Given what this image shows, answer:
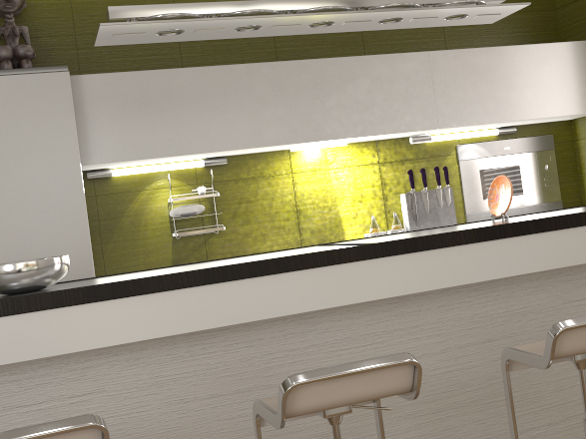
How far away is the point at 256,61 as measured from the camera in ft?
15.9

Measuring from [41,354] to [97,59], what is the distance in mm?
2244

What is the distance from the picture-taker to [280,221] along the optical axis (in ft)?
16.0

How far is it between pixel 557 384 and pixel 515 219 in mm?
695

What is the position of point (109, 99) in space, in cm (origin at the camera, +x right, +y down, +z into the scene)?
(-87, -58, 431)

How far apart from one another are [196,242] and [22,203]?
0.98m

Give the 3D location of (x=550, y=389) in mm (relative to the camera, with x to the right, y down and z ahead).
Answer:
(1023, 678, 3471)

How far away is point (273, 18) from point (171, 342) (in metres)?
1.20

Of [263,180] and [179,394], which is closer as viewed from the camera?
[179,394]

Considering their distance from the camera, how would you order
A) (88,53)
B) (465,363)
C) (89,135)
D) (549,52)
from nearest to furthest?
(465,363)
(89,135)
(88,53)
(549,52)

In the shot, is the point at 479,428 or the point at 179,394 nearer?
the point at 179,394

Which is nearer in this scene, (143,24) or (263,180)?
(143,24)

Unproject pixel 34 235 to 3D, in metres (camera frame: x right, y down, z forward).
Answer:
(-1.15, 0.07, 4.08)

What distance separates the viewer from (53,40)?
458cm

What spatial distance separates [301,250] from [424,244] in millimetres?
502

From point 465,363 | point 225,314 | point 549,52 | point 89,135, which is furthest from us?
point 549,52

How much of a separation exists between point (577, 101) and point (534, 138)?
0.38m

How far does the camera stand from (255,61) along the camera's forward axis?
4.85 m

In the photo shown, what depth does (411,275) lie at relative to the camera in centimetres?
311

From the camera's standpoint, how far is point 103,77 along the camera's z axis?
14.1 feet

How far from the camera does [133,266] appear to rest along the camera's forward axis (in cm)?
465

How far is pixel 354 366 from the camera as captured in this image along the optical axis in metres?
2.36

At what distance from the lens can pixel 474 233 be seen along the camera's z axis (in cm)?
317
